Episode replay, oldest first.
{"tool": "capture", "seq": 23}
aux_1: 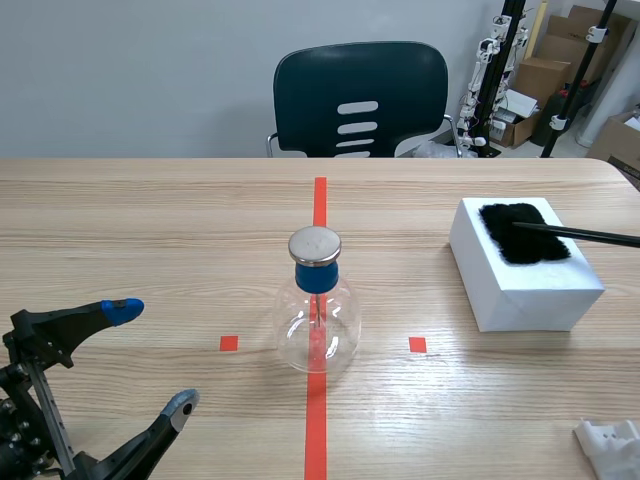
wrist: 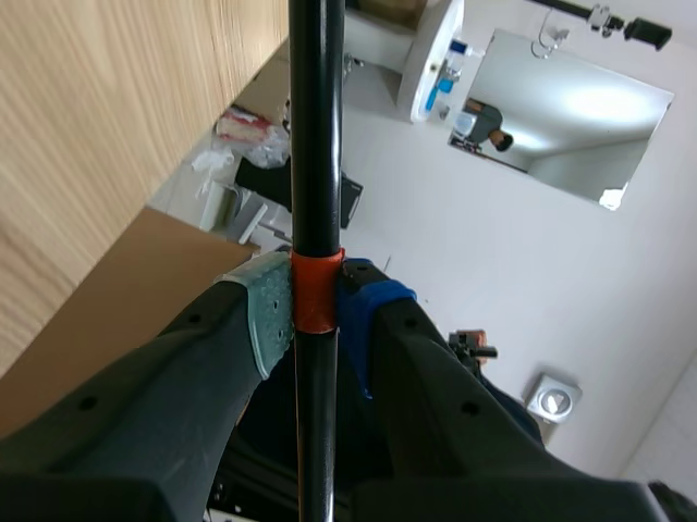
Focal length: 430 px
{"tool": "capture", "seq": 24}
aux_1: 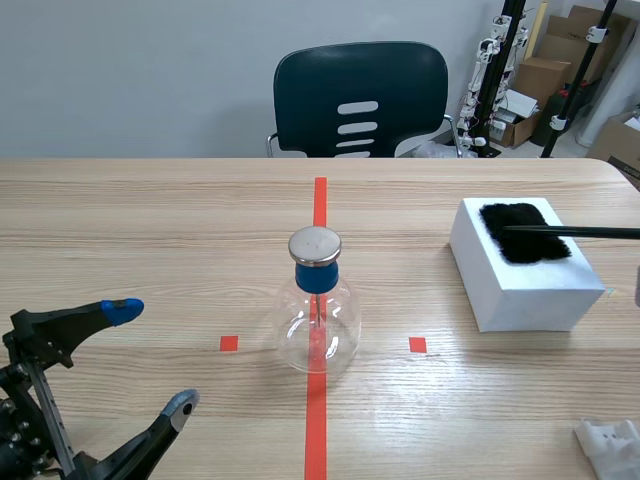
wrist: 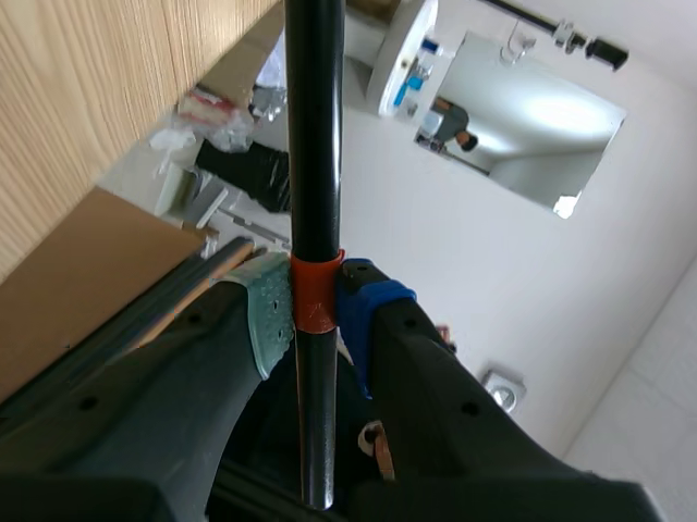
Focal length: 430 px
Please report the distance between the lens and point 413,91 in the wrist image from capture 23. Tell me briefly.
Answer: That's 1.83 m.
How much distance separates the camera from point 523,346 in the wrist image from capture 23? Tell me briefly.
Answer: 2.29 m.
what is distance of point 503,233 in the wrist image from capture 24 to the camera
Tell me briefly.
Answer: 2.25 m from the camera.
